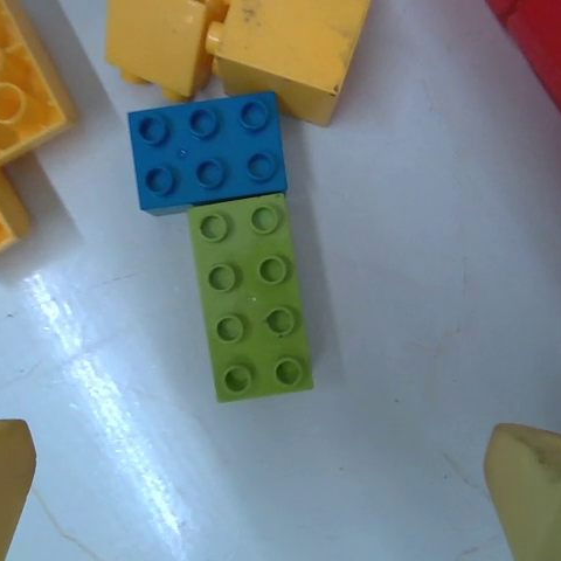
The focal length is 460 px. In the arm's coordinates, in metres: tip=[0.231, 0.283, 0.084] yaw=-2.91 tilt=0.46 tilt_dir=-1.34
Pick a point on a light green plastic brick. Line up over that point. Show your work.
Light green plastic brick: at (241, 239)
Where the gripper would land: (259, 384)
Offset right in the picture: about -0.007 m
Offset up in the picture: about 0.046 m
Picture right, in the arm's axes = (cos(yaw), sin(yaw)) = (cos(-2.91), sin(-2.91)) = (-0.973, -0.230)
Picture up, in the arm's axes = (-sin(yaw), cos(yaw)) = (0.230, -0.973)
Move = offset right * picture right + offset up * picture up = -0.007 * (-0.973, -0.230) + 0.046 * (0.230, -0.973) = (0.017, -0.043) m
New position = tip + move = (0.231, 0.283) + (0.017, -0.043) = (0.248, 0.240) m
Distance to move = sqrt(0.017^2 + (-0.043)^2) = 0.046 m
Lined up already (within 0.02 m)? 0.046 >= 0.02, so no
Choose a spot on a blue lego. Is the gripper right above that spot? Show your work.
Blue lego: at (202, 152)
Where the gripper would land: (259, 384)
Offset right in the picture: about -0.019 m
Offset up in the picture: about 0.073 m
Picture right, in the arm's axes = (cos(yaw), sin(yaw)) = (cos(-2.91), sin(-2.91)) = (-0.973, -0.230)
Picture up, in the arm's axes = (-sin(yaw), cos(yaw)) = (0.230, -0.973)
Move = offset right * picture right + offset up * picture up = -0.019 * (-0.973, -0.230) + 0.073 * (0.230, -0.973) = (0.035, -0.067) m
New position = tip + move = (0.231, 0.283) + (0.035, -0.067) = (0.266, 0.216) m
Distance to move = sqrt(0.035^2 + (-0.067)^2) = 0.076 m
Lined up (within 0.02 m)? 0.076 >= 0.02, so no
